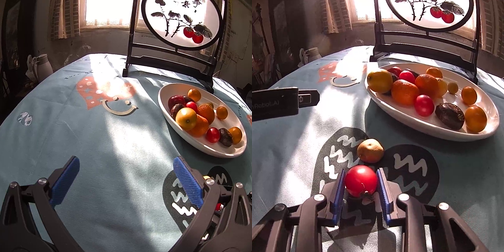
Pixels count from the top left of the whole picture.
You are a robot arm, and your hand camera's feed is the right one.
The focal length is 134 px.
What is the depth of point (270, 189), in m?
0.133
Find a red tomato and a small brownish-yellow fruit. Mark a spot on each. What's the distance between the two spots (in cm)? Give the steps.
Red tomato: at (360, 181), depth ≈ 11.0 cm
Small brownish-yellow fruit: at (370, 150), depth ≈ 13.5 cm
Gap in the image plane ≈ 2.6 cm
Depth gap = 13.5 - 11.0 = 2.5 cm
Distance = √(gap in the image plane² + depth gap²) = √(2.6² + 2.5²) = 3.6 cm
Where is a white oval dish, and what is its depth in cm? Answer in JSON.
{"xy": [432, 126], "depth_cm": 12.3}
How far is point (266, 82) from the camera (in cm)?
144.2
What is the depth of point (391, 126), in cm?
18.1
